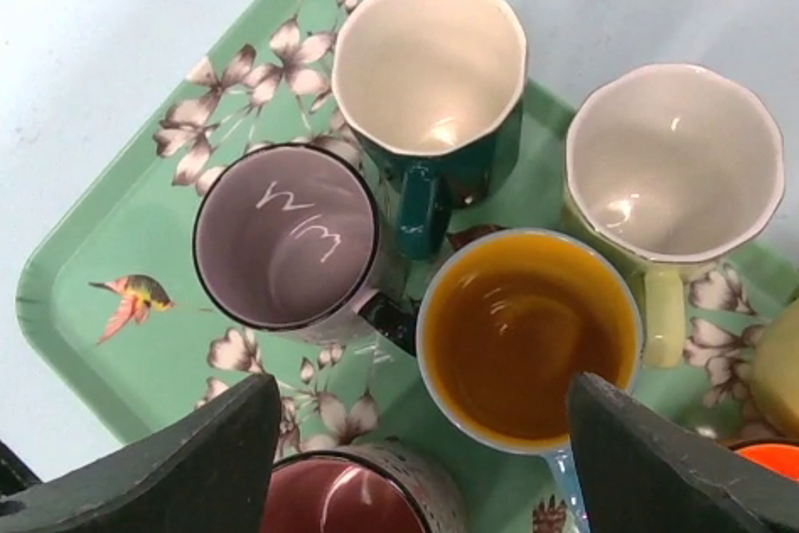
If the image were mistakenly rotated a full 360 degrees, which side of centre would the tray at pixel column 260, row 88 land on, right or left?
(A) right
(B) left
(B)
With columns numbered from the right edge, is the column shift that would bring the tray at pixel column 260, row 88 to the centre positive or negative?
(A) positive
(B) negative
(B)
